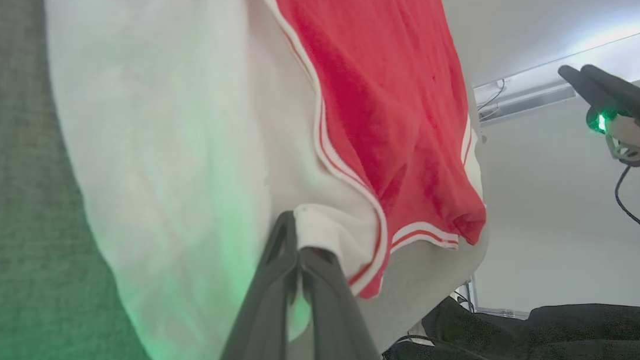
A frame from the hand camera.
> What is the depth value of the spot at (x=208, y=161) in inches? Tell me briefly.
3.4 inches, roughly.
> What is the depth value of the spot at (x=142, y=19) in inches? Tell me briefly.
3.0 inches, roughly.
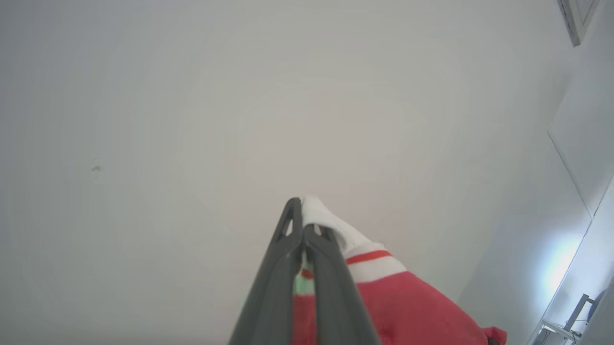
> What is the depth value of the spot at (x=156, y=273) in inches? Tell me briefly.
9.9 inches, roughly.
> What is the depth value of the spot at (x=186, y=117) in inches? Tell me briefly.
9.6 inches, roughly.
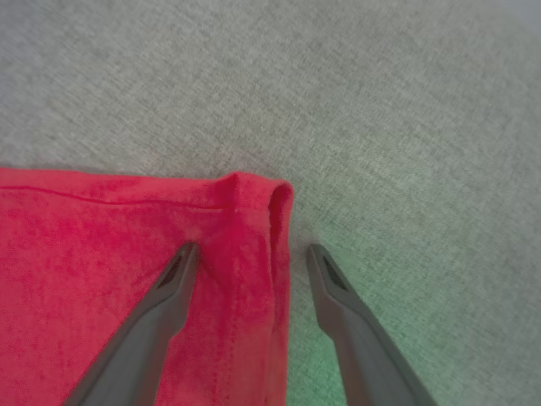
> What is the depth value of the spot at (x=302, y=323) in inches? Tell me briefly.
3.9 inches, roughly.
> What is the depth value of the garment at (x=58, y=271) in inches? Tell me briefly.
3.6 inches, roughly.
